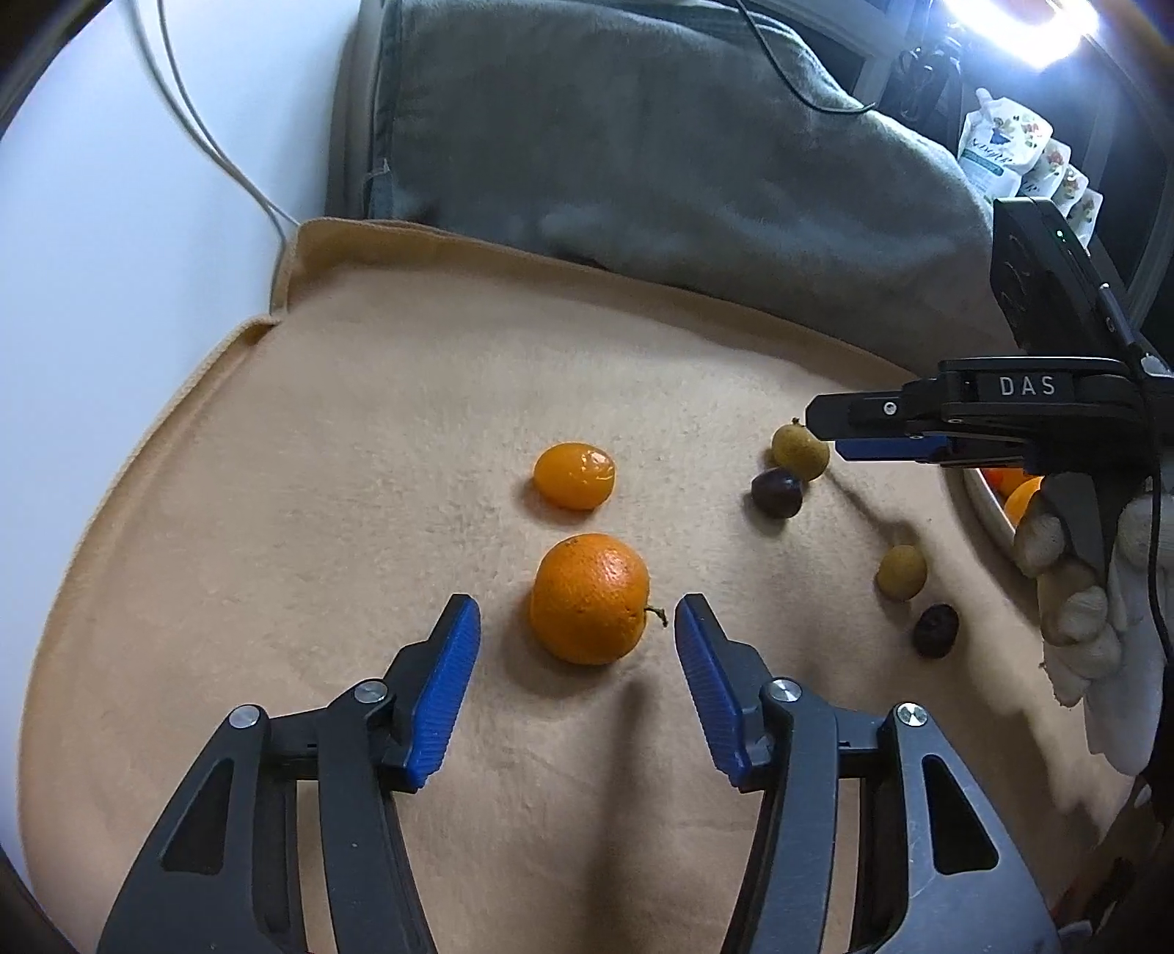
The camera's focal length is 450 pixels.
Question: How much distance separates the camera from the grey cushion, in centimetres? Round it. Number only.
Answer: 20

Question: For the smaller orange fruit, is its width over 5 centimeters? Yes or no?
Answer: No

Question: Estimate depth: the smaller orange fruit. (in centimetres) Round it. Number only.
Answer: 15

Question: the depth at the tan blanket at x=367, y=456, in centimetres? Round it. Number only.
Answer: 15

